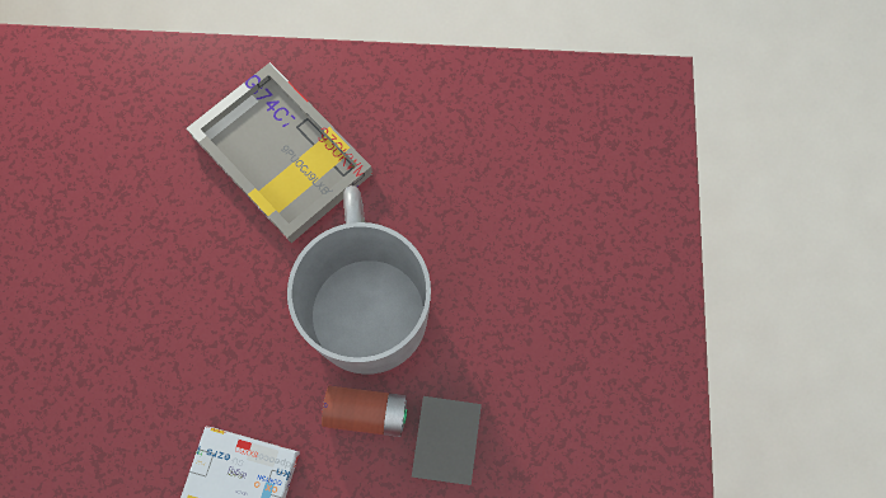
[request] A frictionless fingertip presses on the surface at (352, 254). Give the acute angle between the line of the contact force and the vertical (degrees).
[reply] about 88 degrees
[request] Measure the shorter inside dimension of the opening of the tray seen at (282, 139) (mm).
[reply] about 61 millimeters
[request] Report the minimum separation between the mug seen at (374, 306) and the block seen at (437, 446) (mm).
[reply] about 26 millimeters
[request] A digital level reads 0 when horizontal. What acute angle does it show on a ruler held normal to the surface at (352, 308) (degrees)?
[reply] about 90 degrees
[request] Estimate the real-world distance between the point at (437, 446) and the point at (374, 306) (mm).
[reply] about 101 millimeters
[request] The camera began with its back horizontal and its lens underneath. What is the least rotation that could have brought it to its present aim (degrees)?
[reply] about 15 degrees
